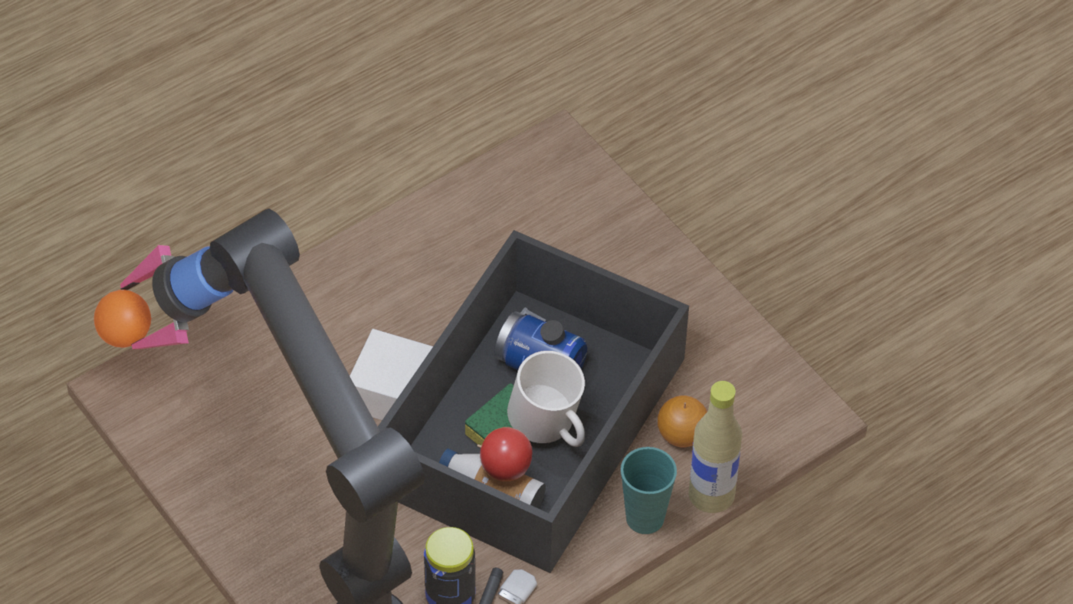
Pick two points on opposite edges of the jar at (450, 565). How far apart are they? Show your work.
Actual size ≈ 6.2 cm
Edges: (424, 565), (474, 565)
Size in pixels = 474 − 424 = 50 px
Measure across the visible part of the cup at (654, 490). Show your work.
Actual size ≈ 6.0 cm
Edges: (623, 490), (671, 490)
Size in pixels = 671 − 623 = 48 px
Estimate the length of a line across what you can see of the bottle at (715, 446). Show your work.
Actual size ≈ 5.7 cm
Edges: (694, 444), (739, 449)
Size in pixels = √((739 − 694)² + (449 − 444)²) = 45 px
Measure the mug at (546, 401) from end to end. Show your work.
Actual size ≈ 11.8 cm
Edges: (546, 351), (546, 442)
Size in pixels = 442 − 351 = 91 px
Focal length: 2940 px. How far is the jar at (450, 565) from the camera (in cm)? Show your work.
Depth = focal length × actual size / size in pixels = 2940 × 6.2 / 50 = 364.6 cm
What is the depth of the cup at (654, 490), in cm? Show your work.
Depth = focal length × actual size / size in pixels = 2940 × 6.0 / 48 = 367.5 cm
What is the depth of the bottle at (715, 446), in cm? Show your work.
Depth = focal length × actual size / size in pixels = 2940 × 5.7 / 45 = 372.4 cm
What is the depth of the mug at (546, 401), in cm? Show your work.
Depth = focal length × actual size / size in pixels = 2940 × 11.8 / 91 = 381.2 cm
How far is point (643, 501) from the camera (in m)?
3.68
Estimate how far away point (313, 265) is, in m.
4.01
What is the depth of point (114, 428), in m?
3.85
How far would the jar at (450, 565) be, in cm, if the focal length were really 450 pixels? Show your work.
Depth = focal length × actual size / size in pixels = 450 × 6.2 / 50 = 55.8 cm
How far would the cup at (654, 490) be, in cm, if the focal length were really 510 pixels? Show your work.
Depth = focal length × actual size / size in pixels = 510 × 6.0 / 48 = 63.8 cm
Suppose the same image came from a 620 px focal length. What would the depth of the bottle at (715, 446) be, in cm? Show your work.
Depth = focal length × actual size / size in pixels = 620 × 5.7 / 45 = 78.5 cm
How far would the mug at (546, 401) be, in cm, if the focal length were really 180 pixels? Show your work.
Depth = focal length × actual size / size in pixels = 180 × 11.8 / 91 = 23.3 cm
